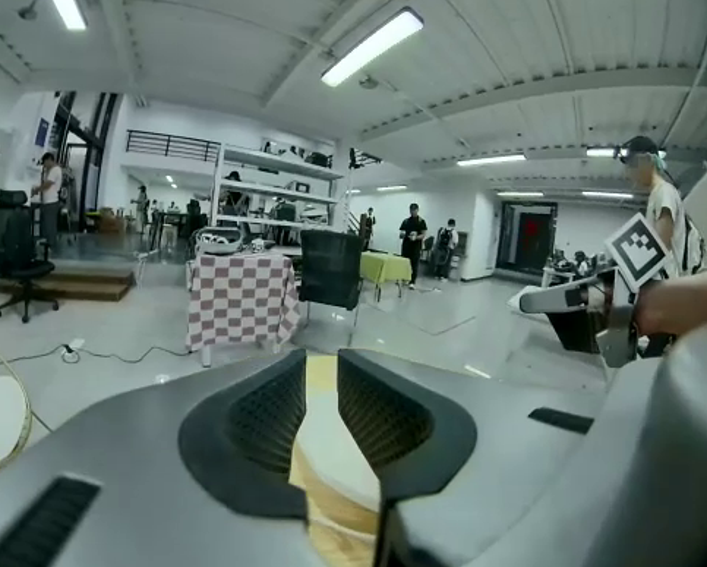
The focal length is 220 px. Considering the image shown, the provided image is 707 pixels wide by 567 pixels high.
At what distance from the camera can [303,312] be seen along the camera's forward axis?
2.528 metres

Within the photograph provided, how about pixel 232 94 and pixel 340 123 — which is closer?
pixel 232 94

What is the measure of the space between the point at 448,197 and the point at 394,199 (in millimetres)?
1435

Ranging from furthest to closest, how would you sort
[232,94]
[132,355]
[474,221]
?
[474,221]
[232,94]
[132,355]

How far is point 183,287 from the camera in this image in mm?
2418

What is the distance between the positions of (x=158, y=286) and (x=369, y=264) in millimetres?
2980

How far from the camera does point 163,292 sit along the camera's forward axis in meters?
2.141

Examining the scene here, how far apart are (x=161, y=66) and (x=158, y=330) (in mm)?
3107

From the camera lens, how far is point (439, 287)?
4733mm

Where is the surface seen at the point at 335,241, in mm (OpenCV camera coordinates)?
(-125, -310, 1597)

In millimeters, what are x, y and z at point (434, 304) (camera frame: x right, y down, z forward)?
(1303, 348, 3604)

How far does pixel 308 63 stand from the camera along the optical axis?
1546mm

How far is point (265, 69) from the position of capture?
1.758 metres

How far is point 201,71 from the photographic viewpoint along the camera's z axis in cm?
156.0

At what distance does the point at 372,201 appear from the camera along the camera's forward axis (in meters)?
6.176

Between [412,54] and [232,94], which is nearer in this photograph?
[412,54]

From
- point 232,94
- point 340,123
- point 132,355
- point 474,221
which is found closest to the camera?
point 132,355

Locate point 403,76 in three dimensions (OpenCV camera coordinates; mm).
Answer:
(682, -2351, 1921)

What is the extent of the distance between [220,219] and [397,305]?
264.7 centimetres

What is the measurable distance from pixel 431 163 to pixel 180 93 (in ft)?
16.589

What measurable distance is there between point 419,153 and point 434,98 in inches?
81.20

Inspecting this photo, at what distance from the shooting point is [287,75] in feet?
5.762
